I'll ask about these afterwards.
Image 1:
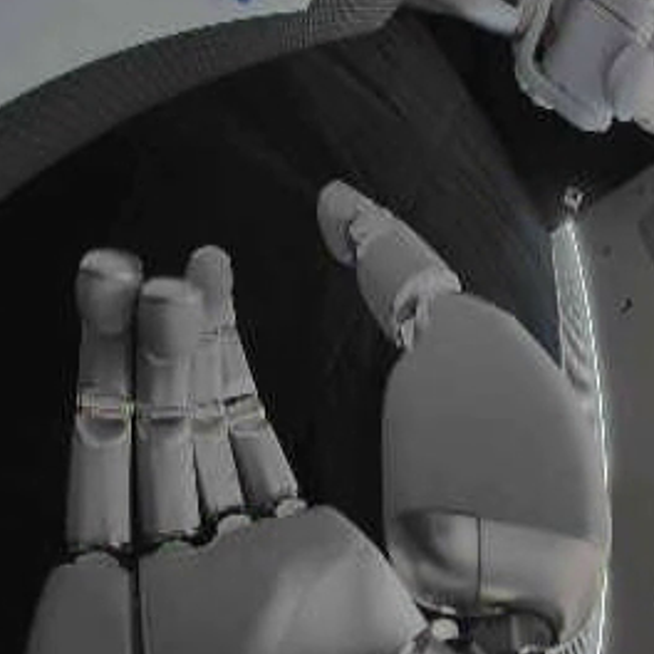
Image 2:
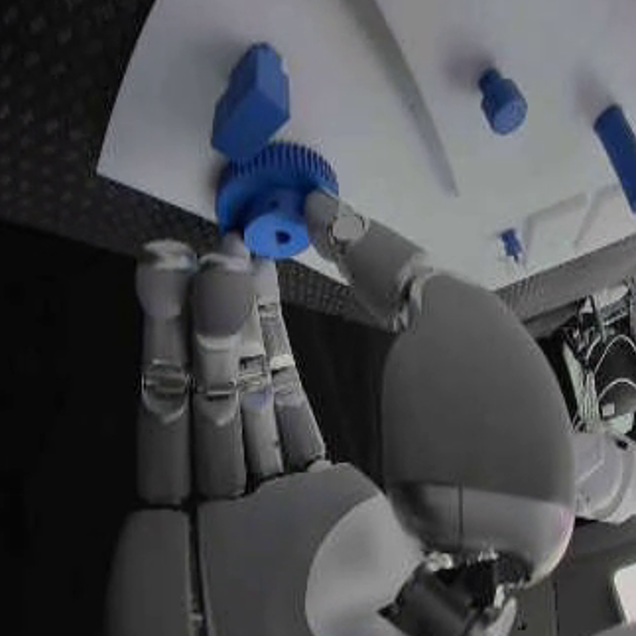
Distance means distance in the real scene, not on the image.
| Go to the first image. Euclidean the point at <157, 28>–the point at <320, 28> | 33.0 centimetres |
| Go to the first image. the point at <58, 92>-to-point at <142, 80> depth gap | 6.5 centimetres |
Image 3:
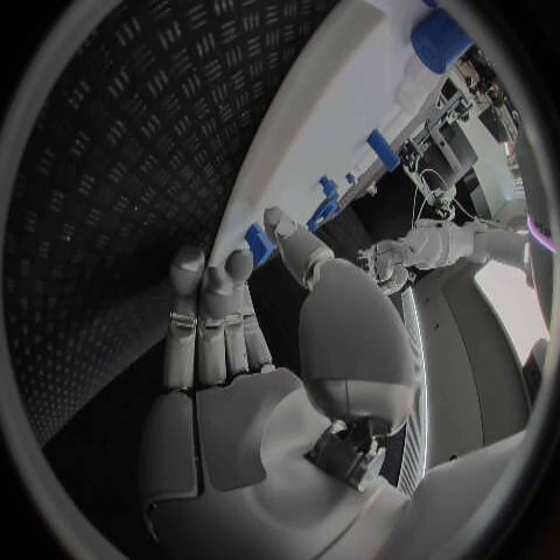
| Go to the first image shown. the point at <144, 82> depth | 21.7 centimetres |
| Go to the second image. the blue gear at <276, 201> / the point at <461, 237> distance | 14.7 centimetres |
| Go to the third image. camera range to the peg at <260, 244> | 12.0 centimetres |
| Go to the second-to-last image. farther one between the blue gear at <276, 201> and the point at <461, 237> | the point at <461, 237> |
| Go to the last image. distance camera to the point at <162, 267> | 8.4 centimetres |
